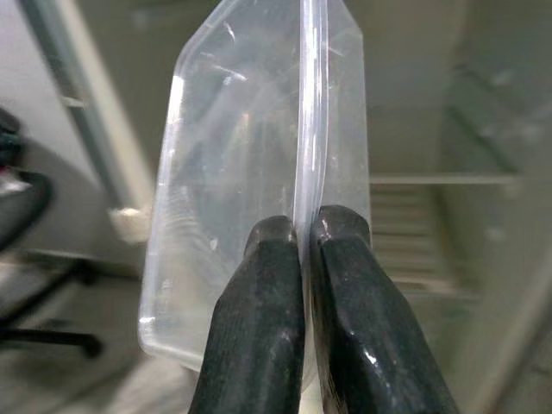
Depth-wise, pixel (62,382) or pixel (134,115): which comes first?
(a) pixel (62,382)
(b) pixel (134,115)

b

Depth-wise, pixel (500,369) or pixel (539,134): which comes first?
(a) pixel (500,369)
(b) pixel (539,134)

b

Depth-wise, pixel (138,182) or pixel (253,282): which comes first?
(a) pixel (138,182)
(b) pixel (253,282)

b

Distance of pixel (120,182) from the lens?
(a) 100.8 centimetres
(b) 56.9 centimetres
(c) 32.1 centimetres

c

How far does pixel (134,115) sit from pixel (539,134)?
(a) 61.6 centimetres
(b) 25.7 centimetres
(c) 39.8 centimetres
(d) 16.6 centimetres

c

